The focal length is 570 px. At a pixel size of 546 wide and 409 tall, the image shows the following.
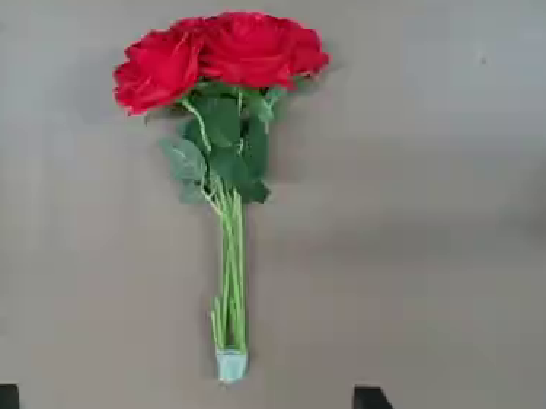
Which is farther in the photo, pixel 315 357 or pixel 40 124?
pixel 315 357

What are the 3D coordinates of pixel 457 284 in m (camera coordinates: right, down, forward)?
(0.204, 0.089, 0.648)

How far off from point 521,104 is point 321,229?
0.816ft

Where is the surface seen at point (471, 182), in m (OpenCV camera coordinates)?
(0.212, -0.023, 0.631)

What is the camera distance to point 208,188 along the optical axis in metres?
0.58

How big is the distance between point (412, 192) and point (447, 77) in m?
0.12

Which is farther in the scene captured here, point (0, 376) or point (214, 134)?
point (0, 376)

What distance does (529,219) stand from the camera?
2.112 ft

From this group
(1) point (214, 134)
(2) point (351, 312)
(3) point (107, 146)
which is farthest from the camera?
(2) point (351, 312)

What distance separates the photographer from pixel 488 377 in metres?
0.67

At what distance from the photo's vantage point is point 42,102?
570mm

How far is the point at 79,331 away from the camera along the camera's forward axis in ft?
2.01

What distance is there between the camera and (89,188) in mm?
589

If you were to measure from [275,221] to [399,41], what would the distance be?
0.745 feet

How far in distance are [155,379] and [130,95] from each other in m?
0.33

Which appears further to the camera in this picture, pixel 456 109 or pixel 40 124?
pixel 456 109

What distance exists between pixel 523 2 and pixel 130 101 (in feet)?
1.36

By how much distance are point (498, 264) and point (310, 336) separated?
0.22 meters

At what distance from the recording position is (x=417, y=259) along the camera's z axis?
0.64 m

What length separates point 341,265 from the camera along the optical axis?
631mm

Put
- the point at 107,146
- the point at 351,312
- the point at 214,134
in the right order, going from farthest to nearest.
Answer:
the point at 351,312
the point at 107,146
the point at 214,134

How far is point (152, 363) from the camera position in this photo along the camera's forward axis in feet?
2.06

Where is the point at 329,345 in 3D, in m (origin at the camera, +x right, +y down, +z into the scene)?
(0.063, 0.160, 0.645)
